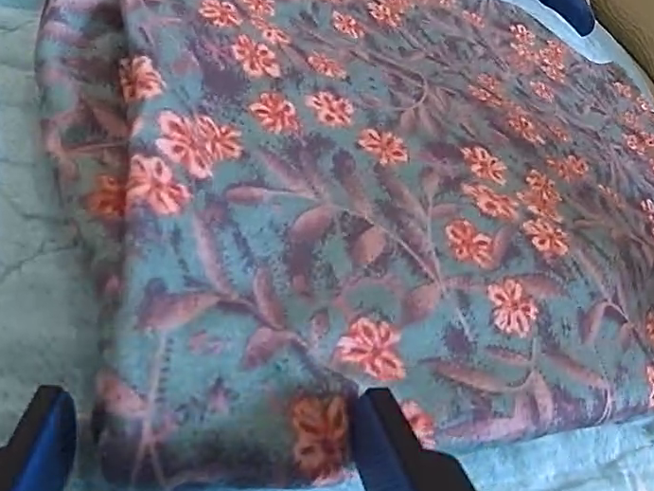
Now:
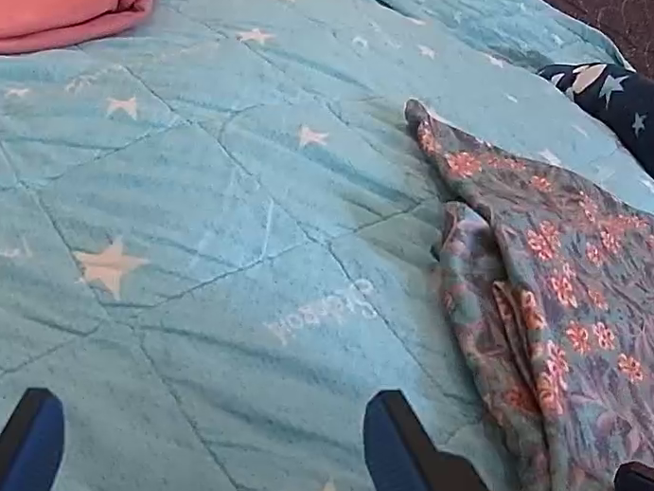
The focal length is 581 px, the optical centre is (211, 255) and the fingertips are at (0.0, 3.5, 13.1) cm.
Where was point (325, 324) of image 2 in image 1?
out of view
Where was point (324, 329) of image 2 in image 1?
out of view
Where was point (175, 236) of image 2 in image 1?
out of view
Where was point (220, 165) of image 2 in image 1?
out of view
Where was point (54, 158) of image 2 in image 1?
out of view
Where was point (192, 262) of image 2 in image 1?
out of view
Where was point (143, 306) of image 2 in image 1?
out of view
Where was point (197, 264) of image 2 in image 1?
out of view
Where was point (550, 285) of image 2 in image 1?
[227, 53]
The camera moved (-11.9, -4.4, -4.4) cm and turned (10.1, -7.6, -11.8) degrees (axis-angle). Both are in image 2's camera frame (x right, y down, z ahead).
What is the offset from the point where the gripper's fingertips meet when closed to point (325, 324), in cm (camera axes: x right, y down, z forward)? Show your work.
Same point in image 1: out of view, so can't triangulate
Depth ≈ 21.3 cm
Right of the camera = (x − centre x) × depth / focal length = (325 − 211) × 21.3 / 581 = 4.2 cm
Down from the camera = (y − centre y) × depth / focal length = (324 − 255) × 21.3 / 581 = 2.5 cm
From the fingertips = (right, down, depth) − fingertips = (4.2, 2.5, 21.3) − (0.0, 3.5, 13.1) = (4.2, -1.0, 8.2) cm
Between the fingers? no
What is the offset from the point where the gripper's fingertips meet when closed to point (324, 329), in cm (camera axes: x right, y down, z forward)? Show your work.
Same point in image 1: out of view, so can't triangulate
Depth ≈ 21.1 cm
Right of the camera = (x − centre x) × depth / focal length = (324 − 211) × 21.1 / 581 = 4.1 cm
Down from the camera = (y − centre y) × depth / focal length = (329 − 255) × 21.1 / 581 = 2.7 cm
From the fingertips = (right, down, depth) − fingertips = (4.1, 2.7, 21.1) − (0.0, 3.5, 13.1) = (4.1, -0.8, 8.0) cm
Between the fingers? no
